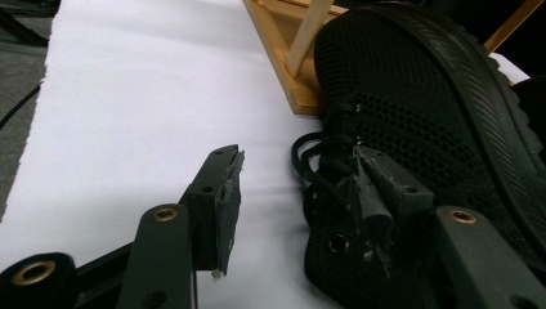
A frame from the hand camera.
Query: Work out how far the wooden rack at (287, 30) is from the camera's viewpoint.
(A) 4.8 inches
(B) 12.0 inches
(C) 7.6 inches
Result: (B) 12.0 inches
